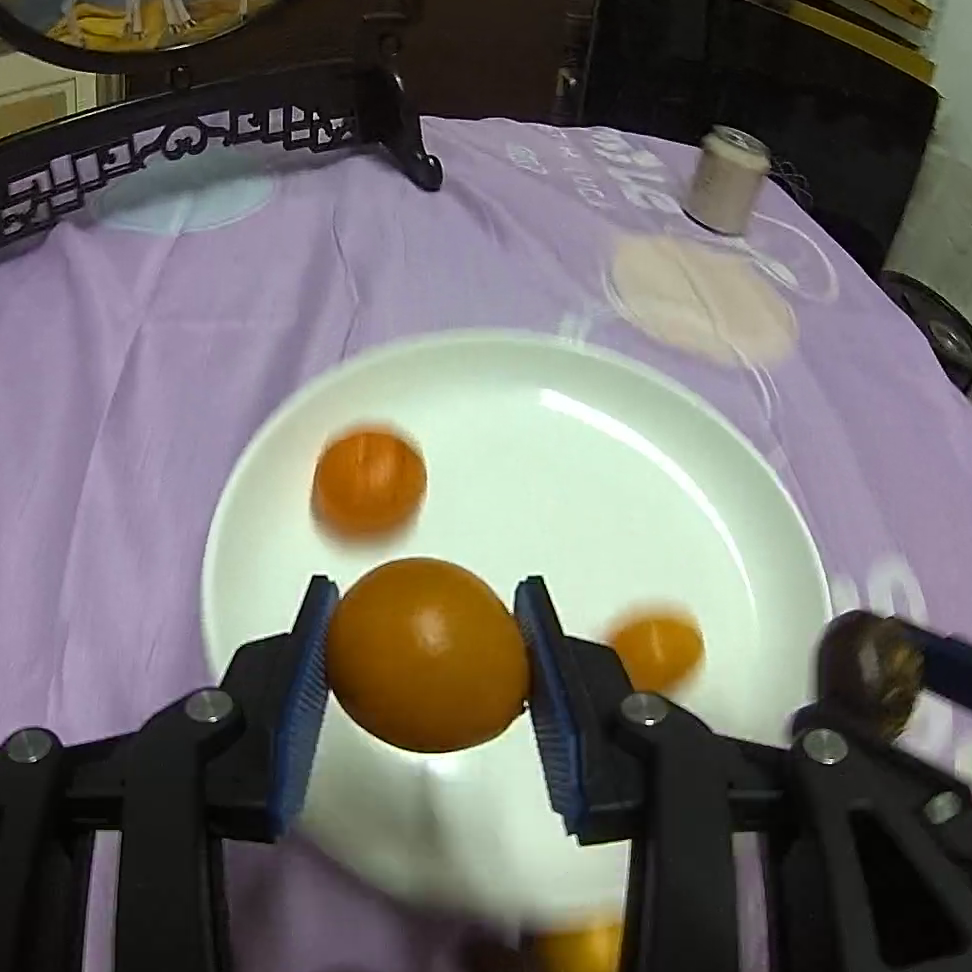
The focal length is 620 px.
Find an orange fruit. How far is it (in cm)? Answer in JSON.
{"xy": [426, 664], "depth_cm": 9.5}
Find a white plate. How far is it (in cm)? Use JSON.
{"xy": [576, 470], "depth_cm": 28.7}
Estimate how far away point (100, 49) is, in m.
0.312
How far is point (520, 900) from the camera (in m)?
0.144
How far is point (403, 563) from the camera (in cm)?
10.9
